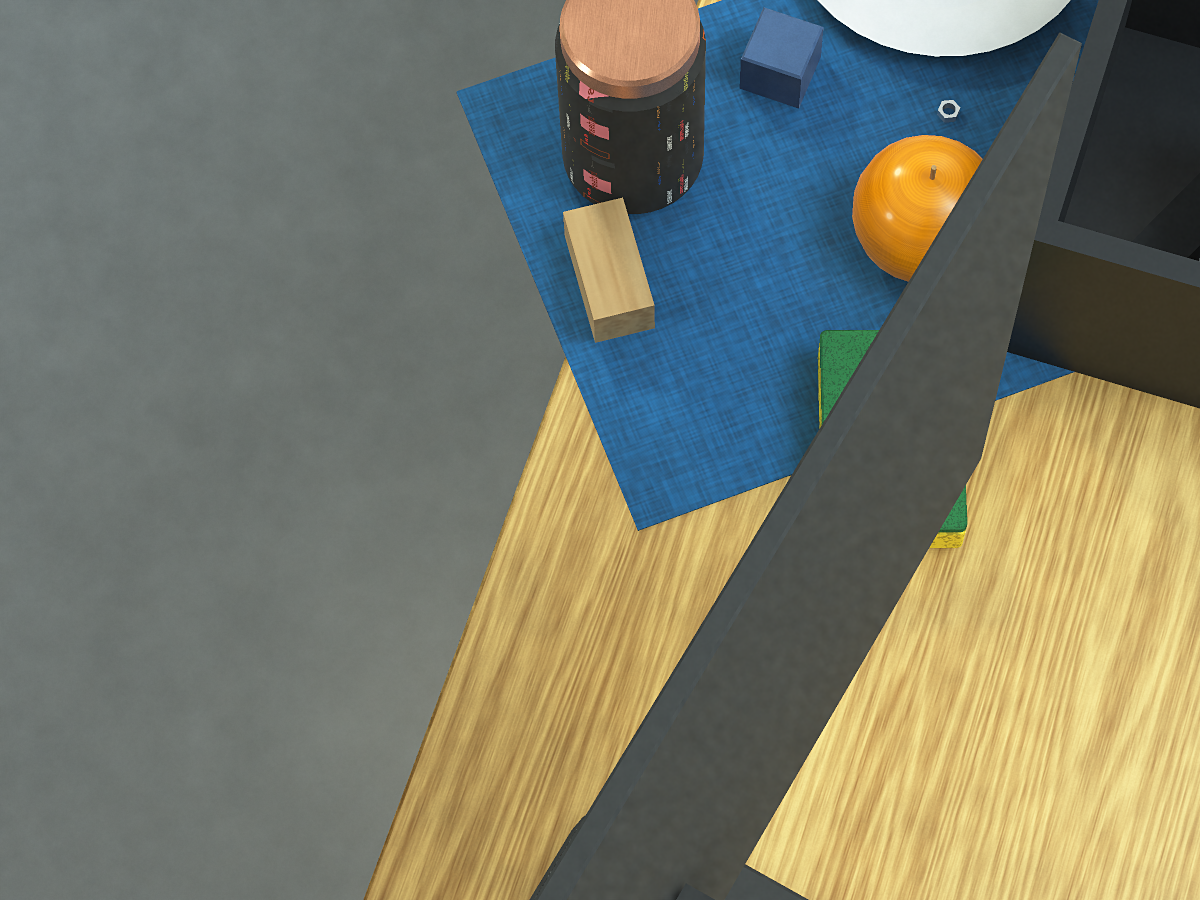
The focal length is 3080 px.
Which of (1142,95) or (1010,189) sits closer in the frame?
(1010,189)

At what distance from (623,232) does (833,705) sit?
31.3 centimetres

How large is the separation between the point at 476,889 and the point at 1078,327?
1.238 ft

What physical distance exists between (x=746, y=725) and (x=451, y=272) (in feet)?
4.627

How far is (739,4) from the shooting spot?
1548 millimetres

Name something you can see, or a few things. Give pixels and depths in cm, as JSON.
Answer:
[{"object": "block", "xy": [609, 270], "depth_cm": 146.4}, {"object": "jar", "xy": [631, 99], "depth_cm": 140.0}]

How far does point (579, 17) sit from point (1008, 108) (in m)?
0.246

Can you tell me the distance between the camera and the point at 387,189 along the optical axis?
8.060 ft

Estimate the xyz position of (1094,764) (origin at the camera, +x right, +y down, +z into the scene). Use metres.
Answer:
(0.224, 0.142, 1.394)

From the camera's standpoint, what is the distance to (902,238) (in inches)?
56.58

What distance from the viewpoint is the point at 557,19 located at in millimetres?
2513

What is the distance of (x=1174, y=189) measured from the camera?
4.920 feet

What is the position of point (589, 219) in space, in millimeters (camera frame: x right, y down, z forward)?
(-5, -110, 1475)

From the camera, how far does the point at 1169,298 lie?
4.491 feet

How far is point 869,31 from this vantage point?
152.4 centimetres

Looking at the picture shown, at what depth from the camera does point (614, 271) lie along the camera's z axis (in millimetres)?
1464

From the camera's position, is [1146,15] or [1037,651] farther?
[1146,15]
